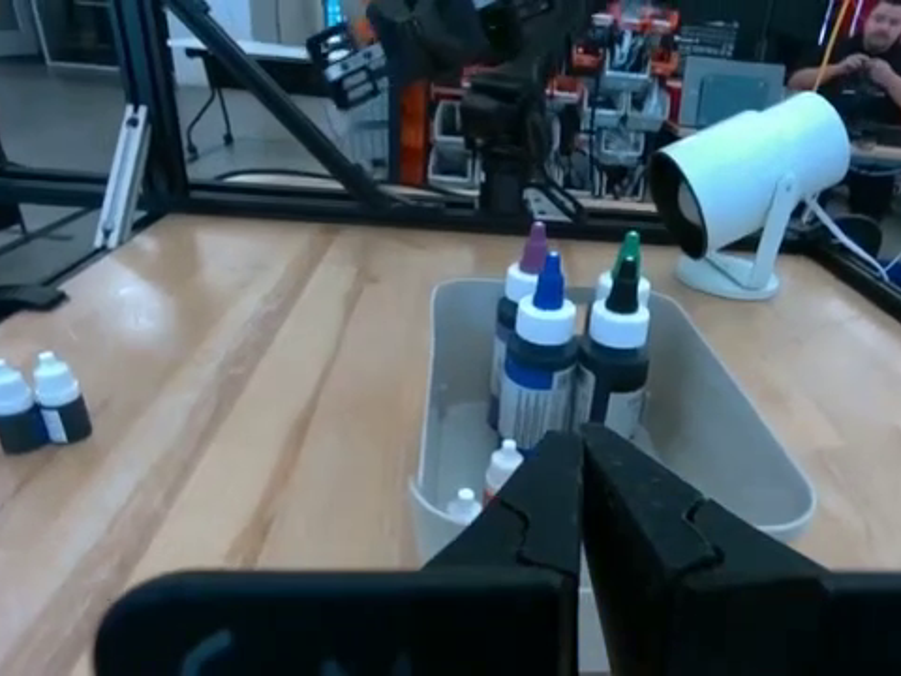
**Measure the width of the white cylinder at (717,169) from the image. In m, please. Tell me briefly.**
Something like 0.085 meters.

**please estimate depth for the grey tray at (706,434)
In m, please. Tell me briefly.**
Somewhere near 0.297 meters.

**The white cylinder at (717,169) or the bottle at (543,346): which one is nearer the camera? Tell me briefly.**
The bottle is the nearer one.

